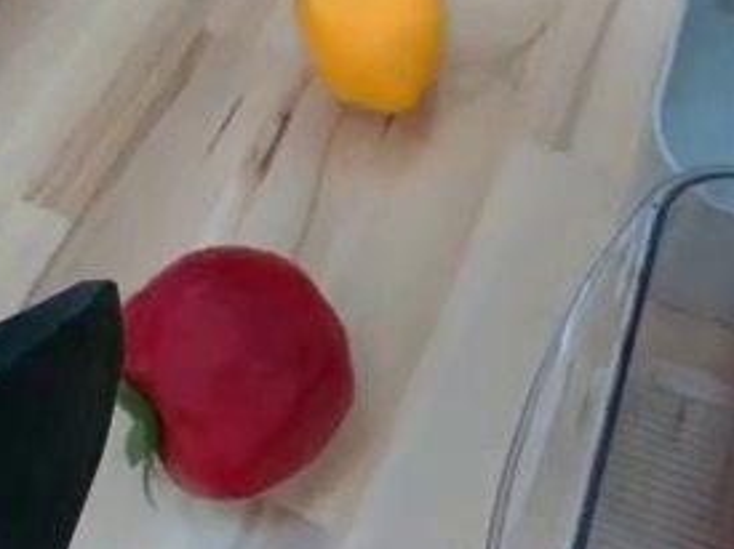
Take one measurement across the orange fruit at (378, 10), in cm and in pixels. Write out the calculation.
Physical size ≈ 5.0 cm
Opposite edges: (297, 10), (444, 10)
Apparent size = 444 - 297 = 147 px
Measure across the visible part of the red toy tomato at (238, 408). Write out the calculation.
Physical size ≈ 6.5 cm
Opposite edges: (238, 249), (238, 497)
Apparent size = 497 - 249 = 248 px
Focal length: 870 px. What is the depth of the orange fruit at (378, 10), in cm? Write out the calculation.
Depth = focal length · physical size / apparent size = 870 · 5.0 / 147 = 29.6 cm
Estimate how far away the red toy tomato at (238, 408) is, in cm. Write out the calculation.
Depth = focal length · physical size / apparent size = 870 · 6.5 / 248 = 22.8 cm
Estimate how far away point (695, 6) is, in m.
0.32
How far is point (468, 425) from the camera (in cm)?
27.0
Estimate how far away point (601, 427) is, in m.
0.17
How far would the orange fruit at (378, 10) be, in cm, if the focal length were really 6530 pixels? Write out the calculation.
Depth = focal length · physical size / apparent size = 6530 · 5.0 / 147 = 222.1 cm
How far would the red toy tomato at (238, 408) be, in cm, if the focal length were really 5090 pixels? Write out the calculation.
Depth = focal length · physical size / apparent size = 5090 · 6.5 / 248 = 133.4 cm
